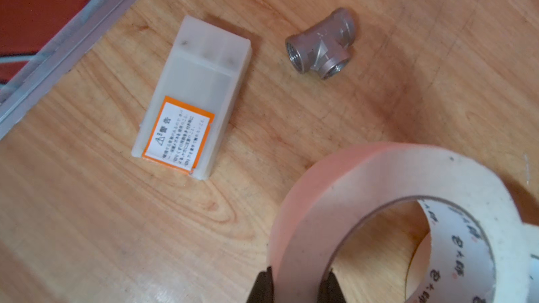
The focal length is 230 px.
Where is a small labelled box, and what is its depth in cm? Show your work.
Position in the image: (182, 126)
Opposite edges: (169, 166), (218, 28)
Apparent size = √((218 − 169)² + (166 − 28)²) = 146 px
Real size ≈ 9.4 cm
Distance from the camera = focal length × real size ÷ apparent size = 230 × 9.4 ÷ 146 = 14.8 cm
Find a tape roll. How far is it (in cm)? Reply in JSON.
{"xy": [488, 268], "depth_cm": 9.0}
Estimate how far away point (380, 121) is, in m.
0.180
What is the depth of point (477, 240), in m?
0.091
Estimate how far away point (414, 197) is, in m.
0.079
